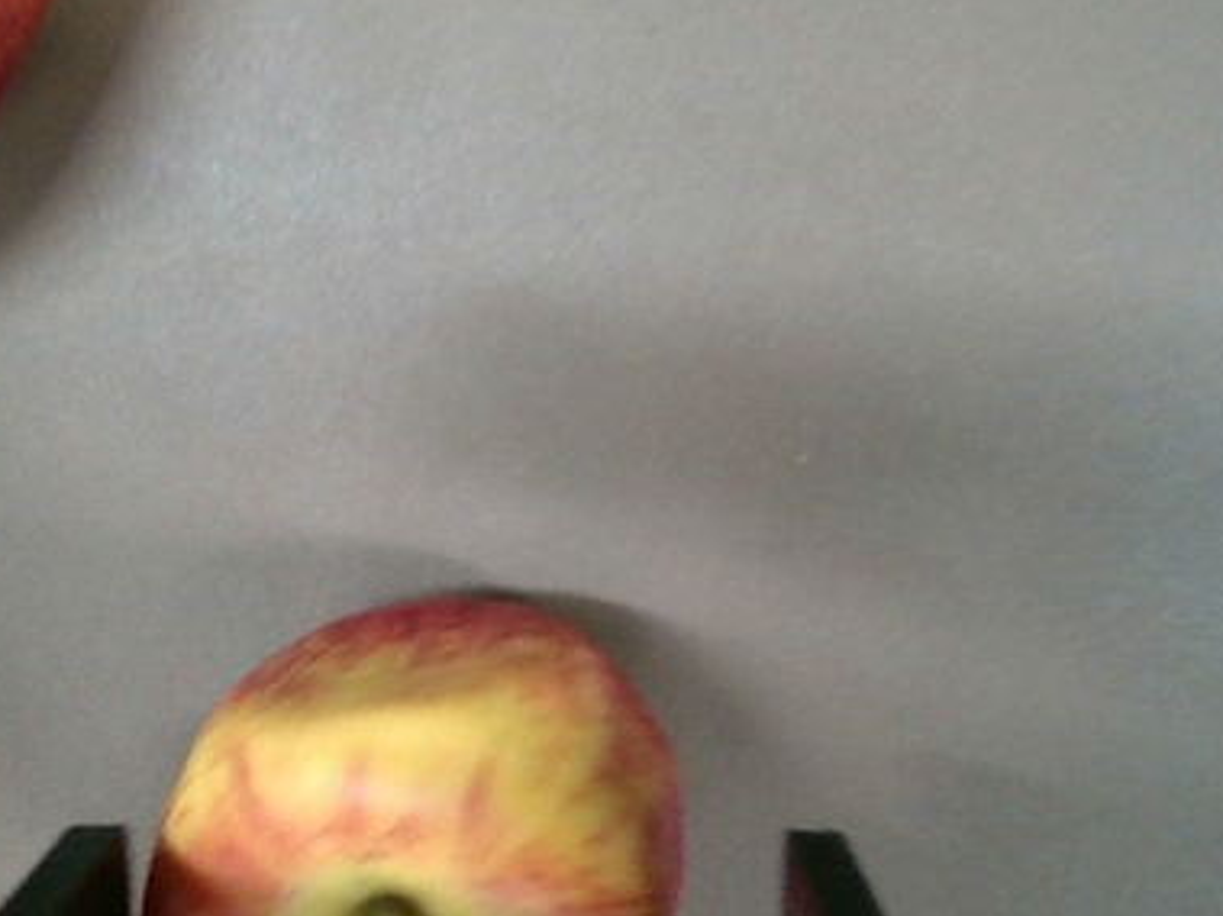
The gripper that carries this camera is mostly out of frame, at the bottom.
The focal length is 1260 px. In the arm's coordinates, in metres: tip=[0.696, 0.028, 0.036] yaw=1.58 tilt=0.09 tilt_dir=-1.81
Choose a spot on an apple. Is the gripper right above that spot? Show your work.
Apple: pixel (411, 891)
Going straight down, the gripper lands at: (454, 912)
Error right in the image ≈ 0.000 m
Error up in the image ≈ 0.014 m
Image right, in the arm's axes = (cos(yaw), sin(yaw)) = (cos(1.58), sin(1.58)) = (-0.009, 1.000)
Image up, in the arm's axes = (-sin(yaw), cos(yaw)) = (-1.000, -0.009)
Move = error right * image right + error up * image up = 0.000 * (-0.009, 1.000) + 0.014 * (-1.000, -0.009) = (-0.014, 0.000) m
Goal = tip + move = (0.696, 0.028) + (-0.014, 0.000) = (0.682, 0.028) m
Distance to move = sqrt((-0.014)^2 + 0.000^2) = 0.014 m
Lined up (within 0.02 m)? 0.014 < 0.02, so yes
